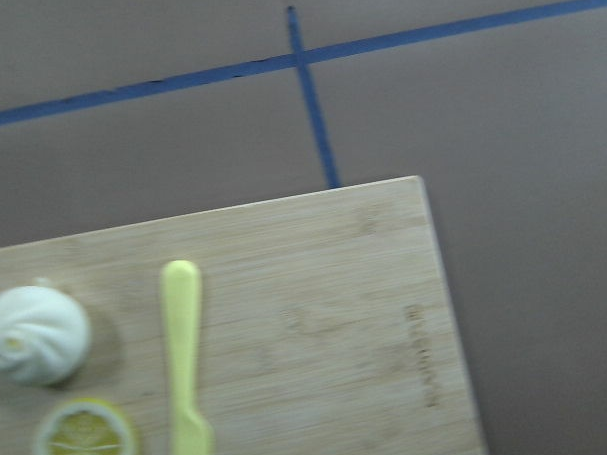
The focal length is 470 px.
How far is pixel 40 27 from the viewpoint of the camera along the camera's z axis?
323mm

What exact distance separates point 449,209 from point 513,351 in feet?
0.361

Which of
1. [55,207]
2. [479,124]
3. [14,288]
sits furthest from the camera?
[479,124]

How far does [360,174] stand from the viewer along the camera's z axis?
331mm

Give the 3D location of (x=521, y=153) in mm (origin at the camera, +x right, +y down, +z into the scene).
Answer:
(160, -54, 342)

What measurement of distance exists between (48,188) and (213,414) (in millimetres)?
186

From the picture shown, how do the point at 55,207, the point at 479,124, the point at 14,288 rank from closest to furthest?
1. the point at 14,288
2. the point at 55,207
3. the point at 479,124

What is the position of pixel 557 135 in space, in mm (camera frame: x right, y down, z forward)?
(188, -68, 345)

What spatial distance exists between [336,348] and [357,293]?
0.038m

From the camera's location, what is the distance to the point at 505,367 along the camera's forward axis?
0.326 m

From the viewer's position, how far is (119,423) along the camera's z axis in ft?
0.932

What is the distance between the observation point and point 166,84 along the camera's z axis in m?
0.326

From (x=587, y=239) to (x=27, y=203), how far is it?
1.295 feet

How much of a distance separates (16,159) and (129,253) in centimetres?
10.4

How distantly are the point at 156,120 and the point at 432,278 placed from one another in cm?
21.8

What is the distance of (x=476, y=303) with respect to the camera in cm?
32.9

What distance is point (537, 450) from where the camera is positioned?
32.3 centimetres

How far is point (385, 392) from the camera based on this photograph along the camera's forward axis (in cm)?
30.2

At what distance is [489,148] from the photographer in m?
0.340

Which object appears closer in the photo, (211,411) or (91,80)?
(211,411)

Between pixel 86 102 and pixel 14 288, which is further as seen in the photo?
pixel 86 102

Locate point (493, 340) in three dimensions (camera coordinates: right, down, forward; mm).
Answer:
(134, 80, 327)

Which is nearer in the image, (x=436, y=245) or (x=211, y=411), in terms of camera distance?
(x=211, y=411)
